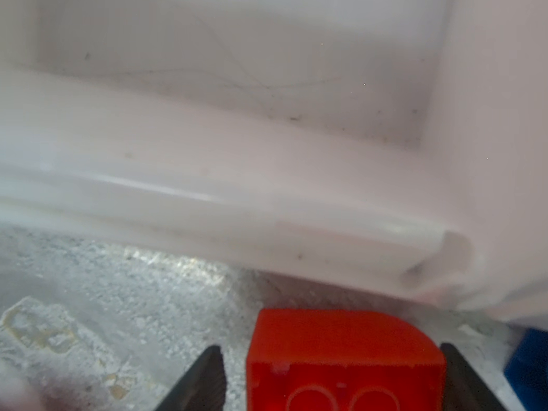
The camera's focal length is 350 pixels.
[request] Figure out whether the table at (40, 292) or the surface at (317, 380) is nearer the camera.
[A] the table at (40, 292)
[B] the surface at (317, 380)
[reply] [B] the surface at (317, 380)
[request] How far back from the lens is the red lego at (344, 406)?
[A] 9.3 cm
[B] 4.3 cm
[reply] [A] 9.3 cm
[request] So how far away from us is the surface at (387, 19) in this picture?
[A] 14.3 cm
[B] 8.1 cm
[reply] [B] 8.1 cm
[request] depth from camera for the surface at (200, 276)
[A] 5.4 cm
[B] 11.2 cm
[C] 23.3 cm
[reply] [B] 11.2 cm
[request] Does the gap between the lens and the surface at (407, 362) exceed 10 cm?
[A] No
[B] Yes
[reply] [A] No
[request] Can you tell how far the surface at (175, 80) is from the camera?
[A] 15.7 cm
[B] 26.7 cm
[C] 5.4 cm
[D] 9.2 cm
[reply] [D] 9.2 cm
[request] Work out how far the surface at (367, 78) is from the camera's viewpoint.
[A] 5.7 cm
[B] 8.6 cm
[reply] [B] 8.6 cm
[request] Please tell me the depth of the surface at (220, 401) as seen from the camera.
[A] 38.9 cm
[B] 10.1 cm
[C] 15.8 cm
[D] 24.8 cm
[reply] [B] 10.1 cm
